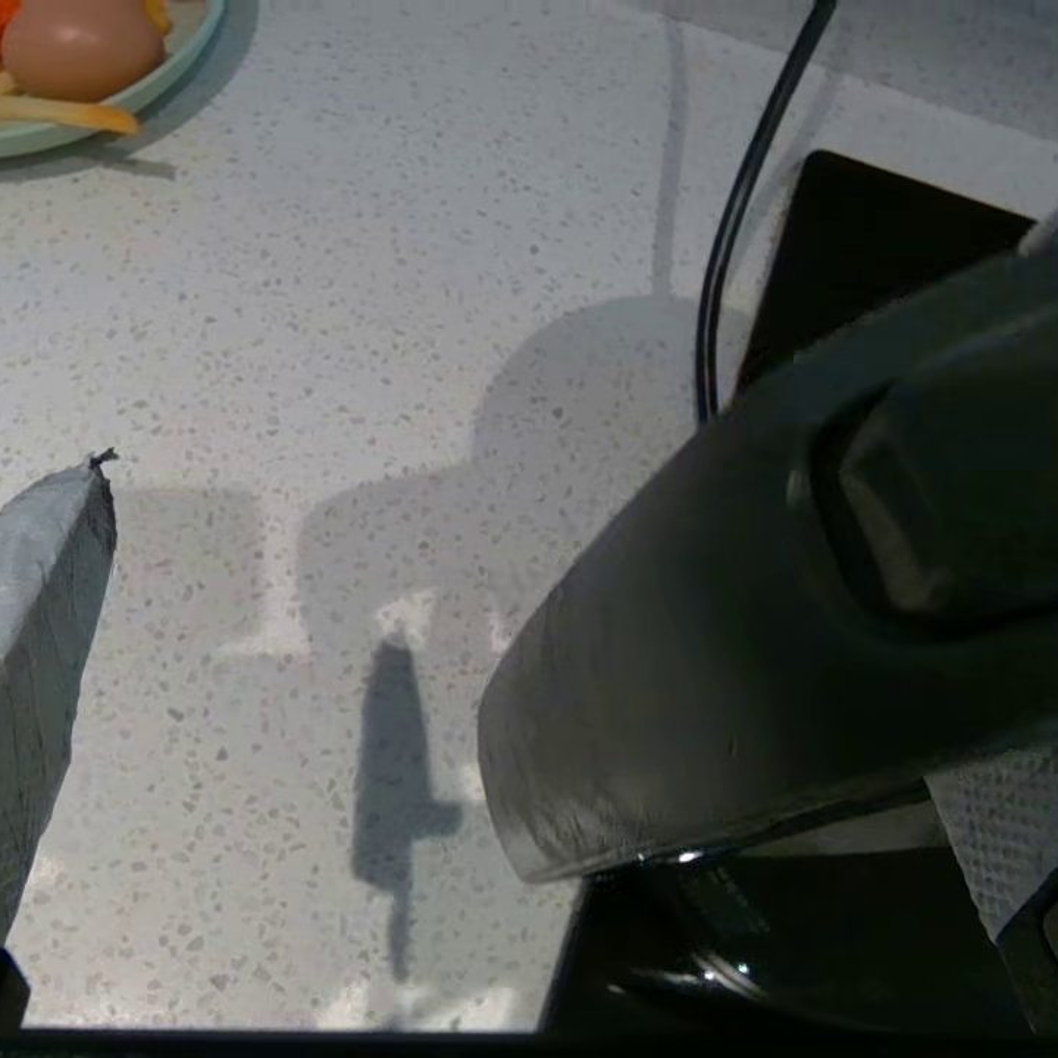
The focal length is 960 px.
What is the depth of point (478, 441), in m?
0.337
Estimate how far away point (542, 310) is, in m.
0.361
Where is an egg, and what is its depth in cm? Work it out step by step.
Pixel: (81, 43)
Opposite edges: (2, 51), (166, 51)
Span in the image = 166 - 2 = 164 px
Physical span ≈ 6.0 cm
Distance from the camera = focal length · physical span / span in the image = 960 · 6.0 / 164 = 35.1 cm
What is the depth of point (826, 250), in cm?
37.1
